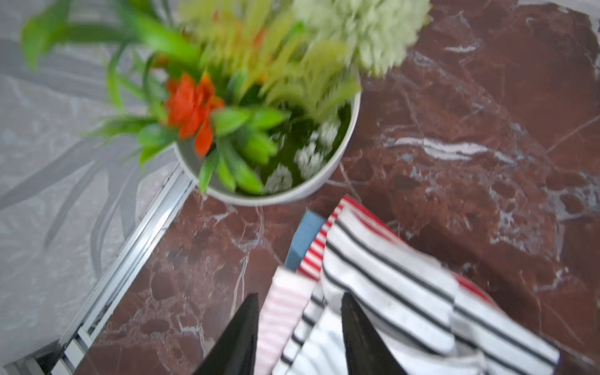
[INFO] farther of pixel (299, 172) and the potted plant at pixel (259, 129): Pixel (299, 172)
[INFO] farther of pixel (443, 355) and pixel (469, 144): Pixel (469, 144)
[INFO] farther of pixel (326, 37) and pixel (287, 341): Pixel (287, 341)
